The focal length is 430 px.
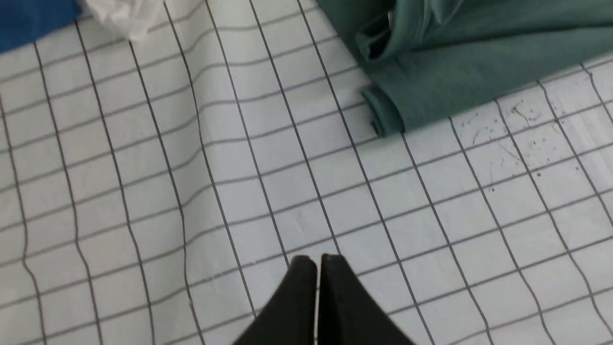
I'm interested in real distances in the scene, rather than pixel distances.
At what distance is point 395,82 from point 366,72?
0.036 meters

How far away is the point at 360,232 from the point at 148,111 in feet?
0.820

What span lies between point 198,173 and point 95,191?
0.105 meters

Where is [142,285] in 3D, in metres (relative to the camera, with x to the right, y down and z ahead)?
(-0.153, 0.099, 0.400)

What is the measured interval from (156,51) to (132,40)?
25 millimetres

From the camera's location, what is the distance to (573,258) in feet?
1.274

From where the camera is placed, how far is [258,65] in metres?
0.455

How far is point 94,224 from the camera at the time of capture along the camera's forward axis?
0.419 metres

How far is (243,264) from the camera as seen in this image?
383 mm

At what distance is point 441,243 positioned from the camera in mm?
397

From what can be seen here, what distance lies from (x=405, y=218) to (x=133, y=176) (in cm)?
26.9

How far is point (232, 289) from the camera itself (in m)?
0.374

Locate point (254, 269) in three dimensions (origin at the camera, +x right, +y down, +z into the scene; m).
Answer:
(-0.048, 0.082, 0.386)

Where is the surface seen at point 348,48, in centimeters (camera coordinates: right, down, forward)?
(4.2, -13.5, 45.2)

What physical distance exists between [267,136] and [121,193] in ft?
0.503

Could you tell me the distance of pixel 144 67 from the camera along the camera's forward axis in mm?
464

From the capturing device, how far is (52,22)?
0.456 metres

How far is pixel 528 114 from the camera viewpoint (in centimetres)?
42.7
